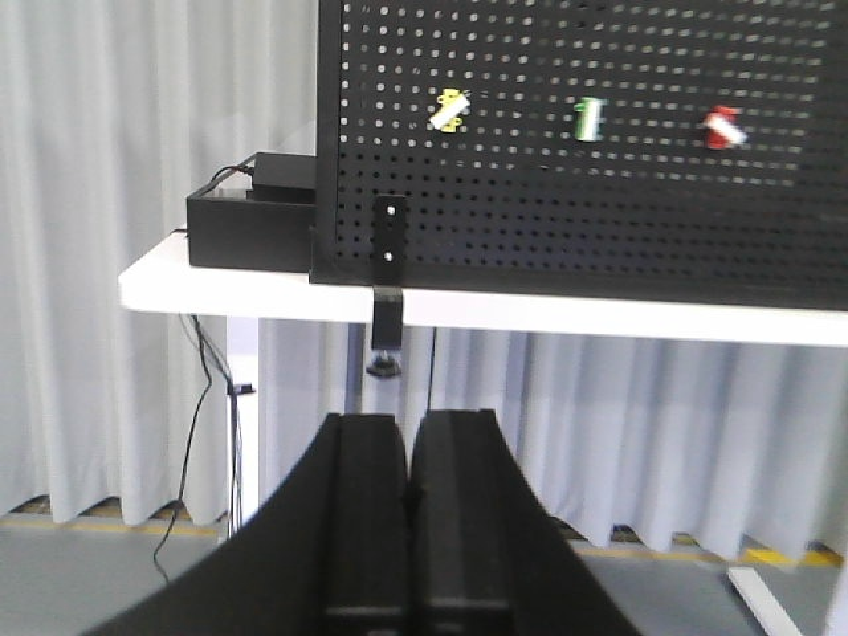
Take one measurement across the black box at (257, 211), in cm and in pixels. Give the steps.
Real span ≈ 12.6 cm
Edges: (187, 209), (314, 214)
Span in pixels = √((314 - 187)² + (214 - 209)²) = 127 px
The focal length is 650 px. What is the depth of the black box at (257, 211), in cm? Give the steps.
Depth = focal length · real span / span in pixels = 650 · 12.6 / 127 = 64.5 cm
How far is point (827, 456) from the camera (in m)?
1.531
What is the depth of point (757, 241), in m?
0.654
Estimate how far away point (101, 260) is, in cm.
136.3
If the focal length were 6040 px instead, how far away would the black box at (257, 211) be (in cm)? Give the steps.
Depth = focal length · real span / span in pixels = 6040 · 12.6 / 127 = 599.2 cm
